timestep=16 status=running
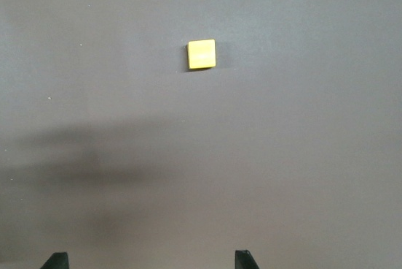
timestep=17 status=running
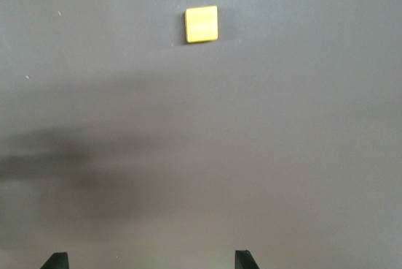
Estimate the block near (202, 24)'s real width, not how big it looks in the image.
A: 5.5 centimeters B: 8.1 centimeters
A: 5.5 centimeters
